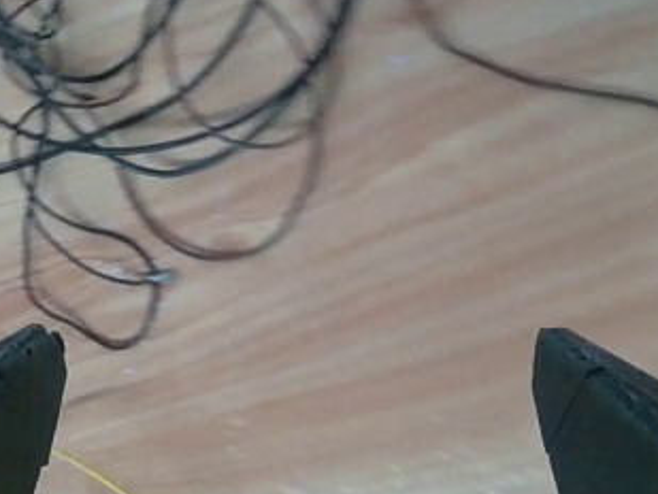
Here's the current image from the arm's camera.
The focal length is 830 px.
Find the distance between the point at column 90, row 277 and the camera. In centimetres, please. 30.5cm
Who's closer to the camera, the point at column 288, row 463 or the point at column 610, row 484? The point at column 610, row 484
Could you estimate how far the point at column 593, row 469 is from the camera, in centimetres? 12.1cm
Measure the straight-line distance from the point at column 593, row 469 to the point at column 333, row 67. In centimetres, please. 18.2cm
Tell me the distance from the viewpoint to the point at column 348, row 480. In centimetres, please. 26.3cm
